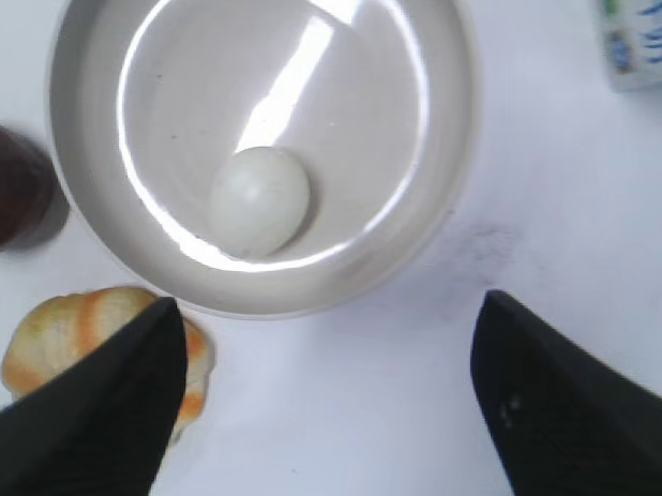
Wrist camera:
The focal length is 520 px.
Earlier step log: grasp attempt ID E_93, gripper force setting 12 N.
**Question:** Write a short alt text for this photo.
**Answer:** A pale egg-like object sits in a shallow grey dish on a white surface, with dark gripper fingers in view.

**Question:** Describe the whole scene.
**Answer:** A shallow, shiny grey dish holding a pale, smooth object rests on a white surface. A bread-like item with browned stripes is at the lower left, a dark reddish-brown object is at the left edge, and part of a white item with blue and green markings is at the top right. Two dark, blurry gripper fingers reach in from the bottom.

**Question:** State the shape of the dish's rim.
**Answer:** Round

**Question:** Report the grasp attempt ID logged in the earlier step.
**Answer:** E_93

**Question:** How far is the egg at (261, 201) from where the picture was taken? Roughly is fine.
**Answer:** 256mm.

